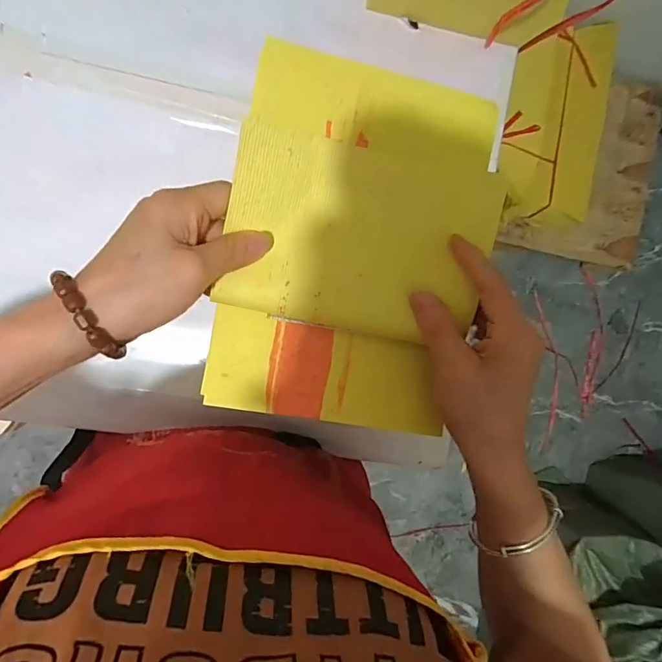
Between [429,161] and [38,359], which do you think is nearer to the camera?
[38,359]

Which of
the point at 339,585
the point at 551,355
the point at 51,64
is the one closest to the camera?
the point at 339,585

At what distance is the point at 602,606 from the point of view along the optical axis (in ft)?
3.646

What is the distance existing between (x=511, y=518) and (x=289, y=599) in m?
0.151

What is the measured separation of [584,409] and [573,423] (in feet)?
0.199

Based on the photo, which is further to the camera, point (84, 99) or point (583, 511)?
point (583, 511)

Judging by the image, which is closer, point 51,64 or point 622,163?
point 51,64

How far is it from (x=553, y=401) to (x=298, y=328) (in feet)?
4.685

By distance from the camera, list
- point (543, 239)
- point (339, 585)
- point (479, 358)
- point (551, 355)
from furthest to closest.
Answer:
1. point (551, 355)
2. point (543, 239)
3. point (479, 358)
4. point (339, 585)

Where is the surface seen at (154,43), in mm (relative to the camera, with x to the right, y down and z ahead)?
(-160, -261, 422)

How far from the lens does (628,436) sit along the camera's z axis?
157.8 cm

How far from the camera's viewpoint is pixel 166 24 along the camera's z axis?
0.421 meters

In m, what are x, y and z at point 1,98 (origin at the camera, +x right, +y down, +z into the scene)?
(-0.285, -0.201, 0.403)

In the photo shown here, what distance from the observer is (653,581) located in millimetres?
1173

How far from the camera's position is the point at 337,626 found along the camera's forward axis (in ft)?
0.612

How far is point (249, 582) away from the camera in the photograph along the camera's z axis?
0.195 meters

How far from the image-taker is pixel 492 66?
1.558 ft

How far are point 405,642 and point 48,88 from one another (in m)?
0.492

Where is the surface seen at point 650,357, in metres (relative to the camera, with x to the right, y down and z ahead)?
(1.049, 0.086, 1.528)

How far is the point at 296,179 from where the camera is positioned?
10.57 inches

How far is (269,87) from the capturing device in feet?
0.939

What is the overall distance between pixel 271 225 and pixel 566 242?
134.6cm

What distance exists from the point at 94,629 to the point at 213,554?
0.163 ft
